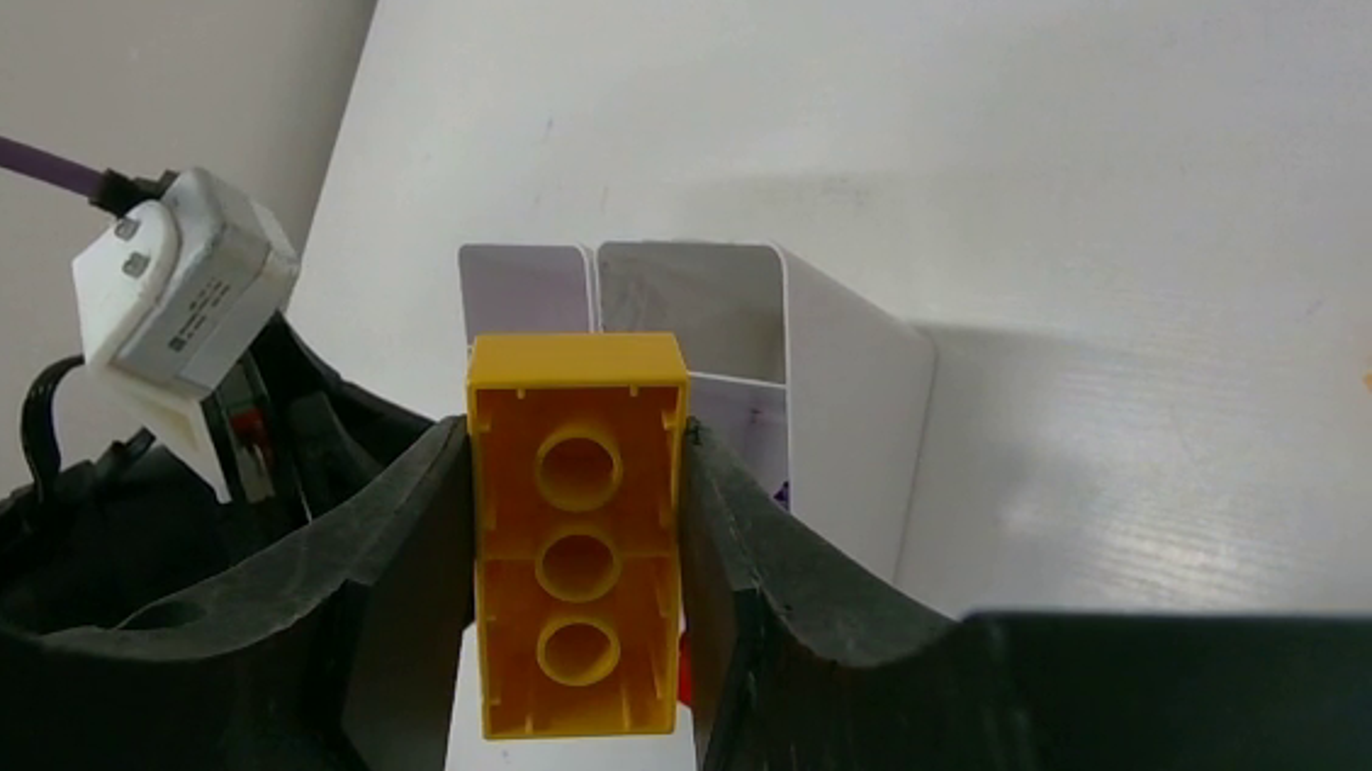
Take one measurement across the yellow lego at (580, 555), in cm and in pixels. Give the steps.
Real size ≈ 6.4 cm
Opposite edges: (576, 337), (585, 735)
Apparent size = √((585 - 576)² + (735 - 337)²) = 398 px
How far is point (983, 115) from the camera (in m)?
0.44
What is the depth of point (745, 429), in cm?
48.0
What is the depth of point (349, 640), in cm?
7.7
